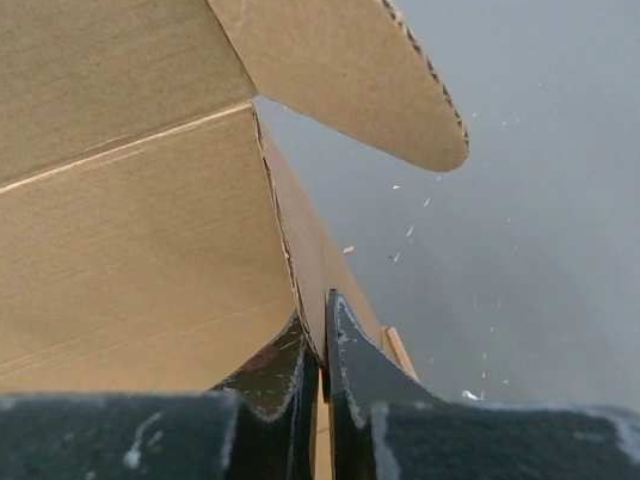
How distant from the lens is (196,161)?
123 mm

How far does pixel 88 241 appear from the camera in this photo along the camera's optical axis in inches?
5.69

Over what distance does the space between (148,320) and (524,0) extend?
436mm

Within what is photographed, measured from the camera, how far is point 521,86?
0.38 m

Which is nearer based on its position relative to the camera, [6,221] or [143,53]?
[143,53]

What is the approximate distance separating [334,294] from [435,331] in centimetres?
17.6

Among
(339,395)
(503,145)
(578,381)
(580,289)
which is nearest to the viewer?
(339,395)

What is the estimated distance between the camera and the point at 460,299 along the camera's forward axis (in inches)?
12.08

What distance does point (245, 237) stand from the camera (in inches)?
5.75

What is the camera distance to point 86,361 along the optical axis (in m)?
0.20

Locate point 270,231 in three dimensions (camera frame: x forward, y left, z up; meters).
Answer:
(0.145, 0.015, 0.003)

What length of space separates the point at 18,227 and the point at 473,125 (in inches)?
12.92

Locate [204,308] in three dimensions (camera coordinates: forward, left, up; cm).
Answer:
(17.4, 4.2, -2.5)

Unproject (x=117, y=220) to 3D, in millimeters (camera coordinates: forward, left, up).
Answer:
(138, 59, 6)

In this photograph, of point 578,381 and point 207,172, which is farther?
point 578,381

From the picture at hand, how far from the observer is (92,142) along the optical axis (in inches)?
4.60

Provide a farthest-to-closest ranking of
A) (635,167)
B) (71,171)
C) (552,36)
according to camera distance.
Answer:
(552,36) > (635,167) > (71,171)

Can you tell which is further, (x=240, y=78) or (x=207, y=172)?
(x=207, y=172)

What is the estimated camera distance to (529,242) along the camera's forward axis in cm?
31.1

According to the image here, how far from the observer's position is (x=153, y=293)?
0.17 meters

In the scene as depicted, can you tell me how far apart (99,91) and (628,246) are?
1.016 feet

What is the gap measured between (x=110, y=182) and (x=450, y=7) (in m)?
0.43

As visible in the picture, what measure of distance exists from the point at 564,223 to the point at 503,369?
0.11 metres
